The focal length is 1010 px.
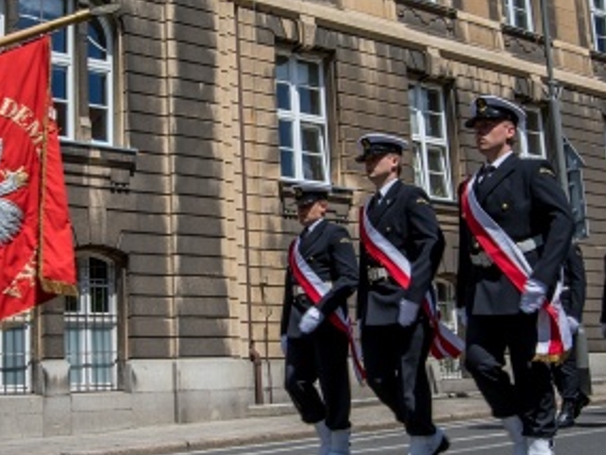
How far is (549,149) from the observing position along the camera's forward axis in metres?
25.1

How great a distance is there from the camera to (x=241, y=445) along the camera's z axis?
11875 mm

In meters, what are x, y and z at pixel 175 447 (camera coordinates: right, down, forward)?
(-1.47, 2.54, 11.55)

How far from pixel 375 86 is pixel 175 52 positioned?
5152 millimetres

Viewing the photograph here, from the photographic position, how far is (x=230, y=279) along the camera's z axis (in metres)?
17.1

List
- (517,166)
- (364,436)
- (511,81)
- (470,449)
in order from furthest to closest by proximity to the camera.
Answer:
(511,81), (364,436), (470,449), (517,166)

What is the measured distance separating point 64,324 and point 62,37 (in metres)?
4.63

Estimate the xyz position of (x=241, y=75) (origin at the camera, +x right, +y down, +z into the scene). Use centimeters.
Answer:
(-112, -273, 1831)

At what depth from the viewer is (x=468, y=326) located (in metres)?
6.15

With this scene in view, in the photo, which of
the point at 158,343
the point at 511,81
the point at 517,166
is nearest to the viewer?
the point at 517,166

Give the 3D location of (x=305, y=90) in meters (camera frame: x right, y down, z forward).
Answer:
(0.03, -2.66, 19.86)

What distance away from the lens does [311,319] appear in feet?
23.7

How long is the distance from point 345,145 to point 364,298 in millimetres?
13192

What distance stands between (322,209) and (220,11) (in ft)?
35.7

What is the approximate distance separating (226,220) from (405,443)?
7.65 meters

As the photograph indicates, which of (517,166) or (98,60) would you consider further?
(98,60)

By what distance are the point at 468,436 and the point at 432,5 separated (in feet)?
45.4

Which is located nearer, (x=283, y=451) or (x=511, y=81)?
(x=283, y=451)

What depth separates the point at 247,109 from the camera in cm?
1824

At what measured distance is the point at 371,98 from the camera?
67.5 feet

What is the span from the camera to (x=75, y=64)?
1598 centimetres

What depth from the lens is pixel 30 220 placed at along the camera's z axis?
6.49 meters

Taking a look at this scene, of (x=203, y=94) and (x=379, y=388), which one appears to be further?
(x=203, y=94)
